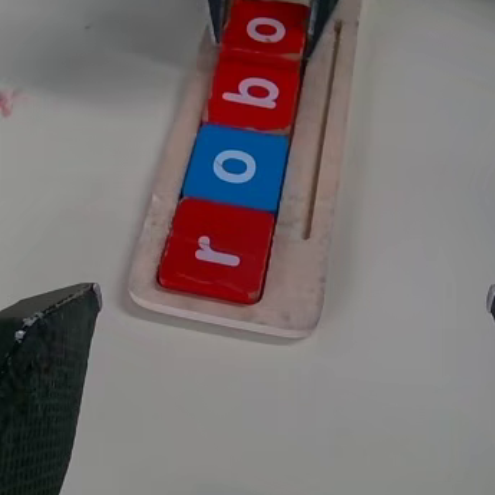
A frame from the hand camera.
| the blue tile measured width | 3.0 cm |
| the blue tile depth estimate | 18.4 cm |
